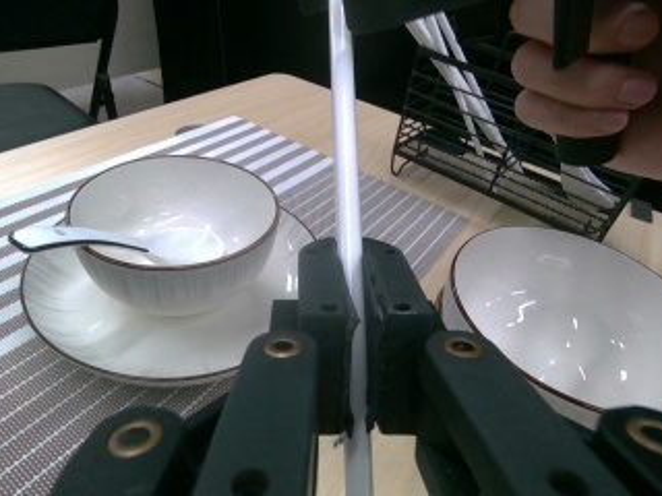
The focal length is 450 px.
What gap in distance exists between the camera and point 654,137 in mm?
193

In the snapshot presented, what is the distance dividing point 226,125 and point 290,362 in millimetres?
486

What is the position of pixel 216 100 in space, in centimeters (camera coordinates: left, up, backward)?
(14.8, 18.9, -56.7)

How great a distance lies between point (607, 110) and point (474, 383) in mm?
162

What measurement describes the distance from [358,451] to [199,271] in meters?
0.15

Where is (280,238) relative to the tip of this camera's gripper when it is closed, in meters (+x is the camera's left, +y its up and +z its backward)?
(0.041, 0.014, -0.217)

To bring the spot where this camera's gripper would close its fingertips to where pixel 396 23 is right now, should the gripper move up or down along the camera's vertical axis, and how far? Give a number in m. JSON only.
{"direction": "up", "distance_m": 0.067}

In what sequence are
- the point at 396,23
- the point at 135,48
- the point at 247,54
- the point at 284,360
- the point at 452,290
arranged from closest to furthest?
1. the point at 284,360
2. the point at 396,23
3. the point at 452,290
4. the point at 247,54
5. the point at 135,48

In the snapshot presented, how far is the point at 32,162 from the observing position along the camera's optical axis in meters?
0.39

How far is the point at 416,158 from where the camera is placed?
1.478 ft

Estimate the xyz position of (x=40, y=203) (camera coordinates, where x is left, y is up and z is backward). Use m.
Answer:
(0.235, 0.036, -0.347)

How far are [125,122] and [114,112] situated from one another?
0.58m

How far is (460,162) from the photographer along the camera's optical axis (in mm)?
490

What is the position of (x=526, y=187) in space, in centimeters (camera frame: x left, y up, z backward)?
(-19.5, 6.1, -46.1)

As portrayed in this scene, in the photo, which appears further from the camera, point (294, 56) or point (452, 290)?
point (294, 56)

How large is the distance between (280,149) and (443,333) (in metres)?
0.43

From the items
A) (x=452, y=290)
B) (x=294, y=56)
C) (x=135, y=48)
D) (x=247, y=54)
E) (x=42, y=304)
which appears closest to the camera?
(x=452, y=290)

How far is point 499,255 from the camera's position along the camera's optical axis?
9.93 inches

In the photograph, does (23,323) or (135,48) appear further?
(135,48)

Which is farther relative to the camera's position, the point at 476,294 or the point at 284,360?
the point at 476,294

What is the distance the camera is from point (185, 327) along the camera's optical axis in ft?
0.88

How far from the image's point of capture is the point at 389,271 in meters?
0.09

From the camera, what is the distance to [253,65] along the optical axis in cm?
146.2

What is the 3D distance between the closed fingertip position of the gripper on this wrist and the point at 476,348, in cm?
4.7

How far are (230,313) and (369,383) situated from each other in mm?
207

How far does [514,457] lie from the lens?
0.169 feet

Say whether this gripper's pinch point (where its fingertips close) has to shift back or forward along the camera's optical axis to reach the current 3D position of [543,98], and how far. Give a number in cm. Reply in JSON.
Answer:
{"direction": "forward", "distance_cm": 7.9}
